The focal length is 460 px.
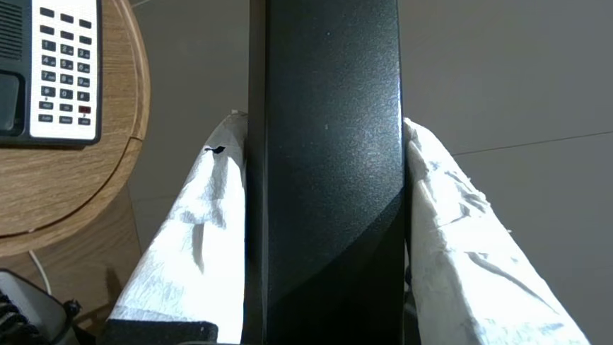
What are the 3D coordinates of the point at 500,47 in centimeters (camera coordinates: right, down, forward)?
(33.5, -21.7, 79.9)

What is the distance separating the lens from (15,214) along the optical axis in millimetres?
439

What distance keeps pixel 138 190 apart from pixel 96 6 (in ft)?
2.664

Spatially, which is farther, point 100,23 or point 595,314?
point 595,314

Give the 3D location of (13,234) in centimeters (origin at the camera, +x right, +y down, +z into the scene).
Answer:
(-29.0, 6.2, 43.4)

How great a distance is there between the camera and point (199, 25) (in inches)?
41.90

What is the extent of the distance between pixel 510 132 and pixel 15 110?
2.443ft

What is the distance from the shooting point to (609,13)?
2.380 ft

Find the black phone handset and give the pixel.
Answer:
(327, 104)

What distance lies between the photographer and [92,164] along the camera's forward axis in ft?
1.759

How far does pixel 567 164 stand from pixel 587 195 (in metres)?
0.058

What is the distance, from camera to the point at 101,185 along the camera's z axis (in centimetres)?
54.1

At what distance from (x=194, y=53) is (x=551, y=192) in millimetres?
810

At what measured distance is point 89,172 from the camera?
20.88 inches

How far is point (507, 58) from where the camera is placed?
79.5cm

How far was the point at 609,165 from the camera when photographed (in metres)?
0.749

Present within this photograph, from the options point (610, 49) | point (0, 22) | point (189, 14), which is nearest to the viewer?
point (0, 22)

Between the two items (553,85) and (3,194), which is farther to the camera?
(553,85)
